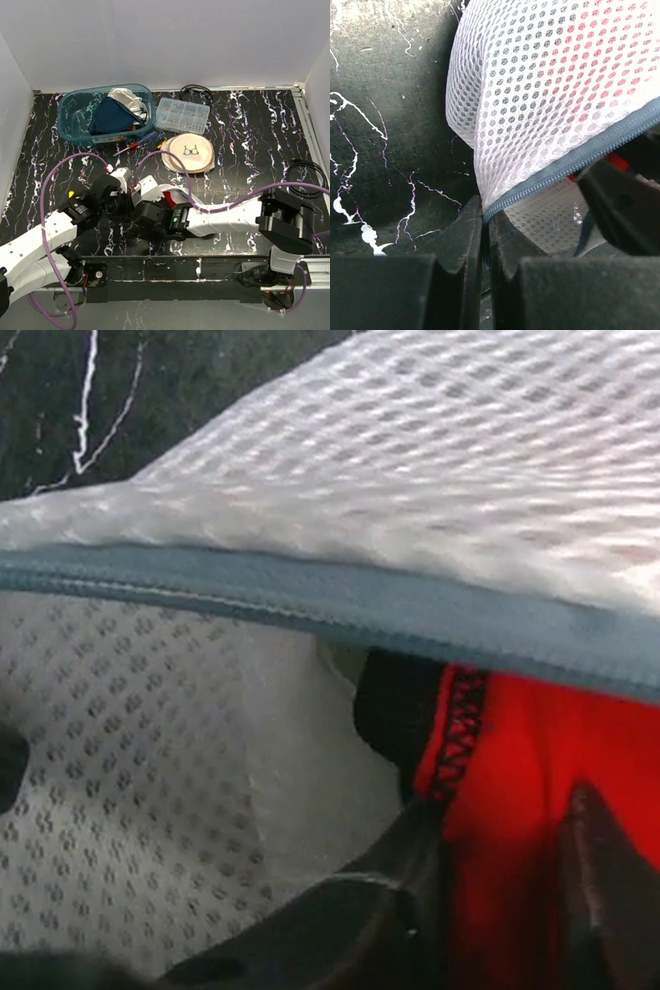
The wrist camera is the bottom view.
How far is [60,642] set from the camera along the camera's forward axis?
120 mm

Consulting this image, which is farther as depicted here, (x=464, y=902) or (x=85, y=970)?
(x=464, y=902)

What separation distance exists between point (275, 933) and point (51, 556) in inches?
1.49

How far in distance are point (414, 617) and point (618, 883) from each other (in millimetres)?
42

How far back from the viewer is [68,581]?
8.3 cm

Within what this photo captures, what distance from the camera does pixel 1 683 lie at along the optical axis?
11.9cm

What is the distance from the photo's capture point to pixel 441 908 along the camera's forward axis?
10.6 centimetres

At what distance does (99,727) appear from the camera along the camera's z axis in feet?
0.416

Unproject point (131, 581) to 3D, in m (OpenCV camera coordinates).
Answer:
(-0.015, -0.006, 0.080)

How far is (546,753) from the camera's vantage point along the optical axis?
136mm

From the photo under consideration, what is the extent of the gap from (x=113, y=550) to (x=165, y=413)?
0.110 metres

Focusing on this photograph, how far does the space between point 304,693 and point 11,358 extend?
9.2 centimetres

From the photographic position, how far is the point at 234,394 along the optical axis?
183mm

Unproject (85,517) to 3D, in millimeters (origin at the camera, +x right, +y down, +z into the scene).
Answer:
(-19, -12, 83)

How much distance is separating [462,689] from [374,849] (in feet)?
0.099

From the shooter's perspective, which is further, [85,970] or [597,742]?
[597,742]

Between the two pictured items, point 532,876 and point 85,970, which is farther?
point 532,876

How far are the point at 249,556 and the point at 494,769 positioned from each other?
0.221ft

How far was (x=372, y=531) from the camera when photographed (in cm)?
7.3

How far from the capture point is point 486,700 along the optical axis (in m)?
0.132

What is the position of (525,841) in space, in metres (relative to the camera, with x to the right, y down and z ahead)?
(0.029, 0.027, 0.131)
